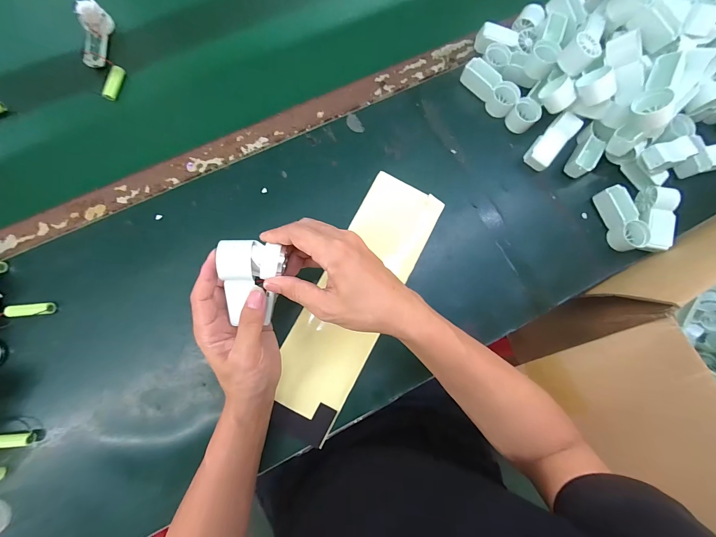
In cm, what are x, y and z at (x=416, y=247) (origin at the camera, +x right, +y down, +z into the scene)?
(8.4, -3.0, 43.9)

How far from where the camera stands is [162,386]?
0.399 metres

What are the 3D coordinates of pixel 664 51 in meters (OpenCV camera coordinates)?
(0.409, -0.290, 0.412)

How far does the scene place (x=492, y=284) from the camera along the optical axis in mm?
445

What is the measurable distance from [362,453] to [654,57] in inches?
25.94

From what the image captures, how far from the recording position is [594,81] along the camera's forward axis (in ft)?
1.320

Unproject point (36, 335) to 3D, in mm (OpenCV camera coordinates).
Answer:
(-425, 88, 408)

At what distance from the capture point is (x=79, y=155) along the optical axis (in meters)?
0.512

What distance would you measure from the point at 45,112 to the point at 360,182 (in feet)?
1.662

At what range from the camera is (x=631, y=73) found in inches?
15.76

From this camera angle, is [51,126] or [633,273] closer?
[633,273]

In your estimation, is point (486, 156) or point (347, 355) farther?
point (486, 156)

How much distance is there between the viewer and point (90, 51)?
18.32 inches

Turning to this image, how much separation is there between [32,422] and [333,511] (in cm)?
39.0

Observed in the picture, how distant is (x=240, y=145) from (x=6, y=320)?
1.267ft

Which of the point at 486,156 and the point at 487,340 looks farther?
the point at 486,156

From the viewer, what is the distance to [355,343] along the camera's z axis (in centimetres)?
41.1

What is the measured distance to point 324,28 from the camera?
50.4 centimetres

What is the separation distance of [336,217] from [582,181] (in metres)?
0.380

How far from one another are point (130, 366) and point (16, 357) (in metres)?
0.148

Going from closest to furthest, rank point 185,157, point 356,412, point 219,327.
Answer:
point 219,327
point 356,412
point 185,157

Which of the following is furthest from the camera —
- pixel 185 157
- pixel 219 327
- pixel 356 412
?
pixel 185 157

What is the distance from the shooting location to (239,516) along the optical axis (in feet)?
1.127
